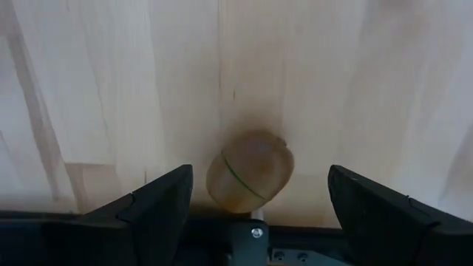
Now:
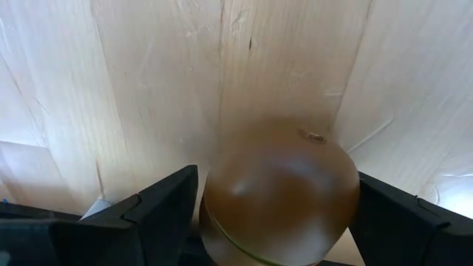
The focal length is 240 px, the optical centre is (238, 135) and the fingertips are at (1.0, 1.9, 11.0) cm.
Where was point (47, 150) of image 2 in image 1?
[113, 166]
